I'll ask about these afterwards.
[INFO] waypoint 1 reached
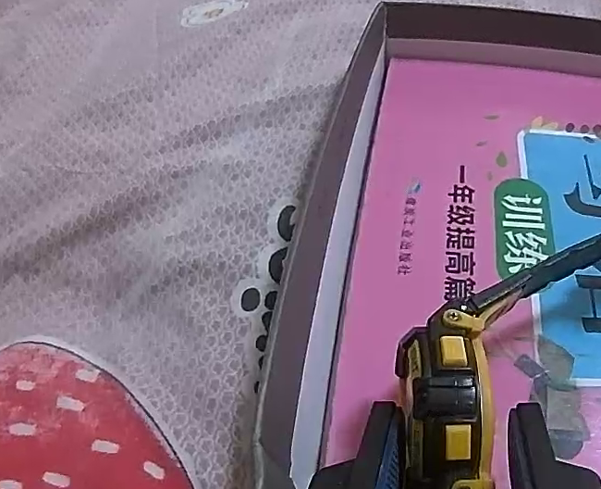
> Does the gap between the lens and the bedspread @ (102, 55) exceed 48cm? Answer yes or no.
No.
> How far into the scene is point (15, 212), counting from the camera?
21.2cm.
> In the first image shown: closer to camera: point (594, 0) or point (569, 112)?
Point (569, 112).
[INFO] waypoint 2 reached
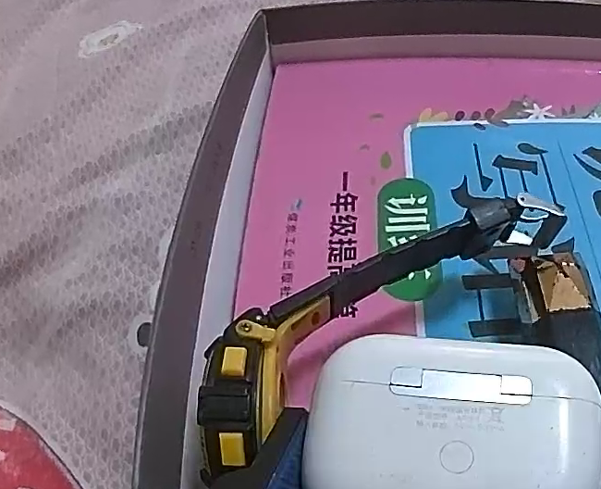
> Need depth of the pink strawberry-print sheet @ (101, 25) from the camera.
30.6cm.
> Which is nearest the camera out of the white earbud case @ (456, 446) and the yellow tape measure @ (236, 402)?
The white earbud case.
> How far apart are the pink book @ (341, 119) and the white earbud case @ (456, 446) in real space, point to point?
15.9cm.
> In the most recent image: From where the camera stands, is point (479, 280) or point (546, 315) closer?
Point (546, 315).
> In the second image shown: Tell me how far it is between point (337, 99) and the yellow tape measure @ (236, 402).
15.5cm.
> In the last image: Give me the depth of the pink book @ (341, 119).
22.7cm.
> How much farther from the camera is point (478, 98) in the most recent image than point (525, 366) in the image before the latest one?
7.7cm.
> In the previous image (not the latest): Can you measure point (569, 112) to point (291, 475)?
18.6cm.
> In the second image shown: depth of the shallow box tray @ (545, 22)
22.9cm.
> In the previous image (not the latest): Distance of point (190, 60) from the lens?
26.7cm.
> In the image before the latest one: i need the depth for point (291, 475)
12.3cm.
